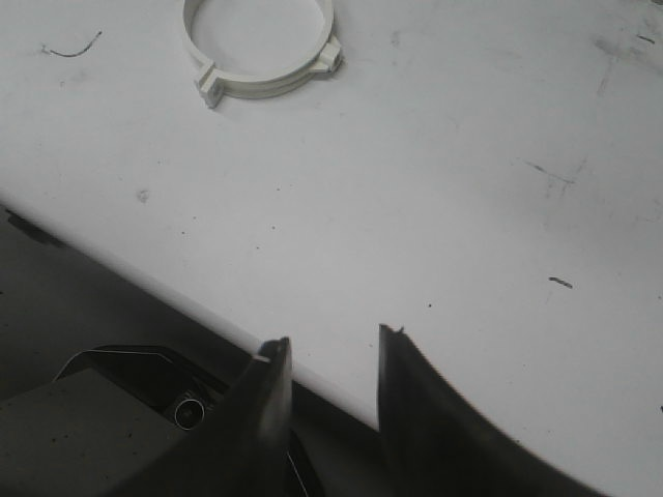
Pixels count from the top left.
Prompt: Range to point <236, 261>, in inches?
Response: 13.7

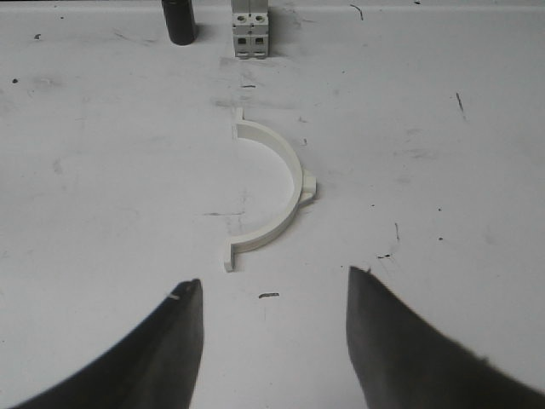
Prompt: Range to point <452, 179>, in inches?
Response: 14.8

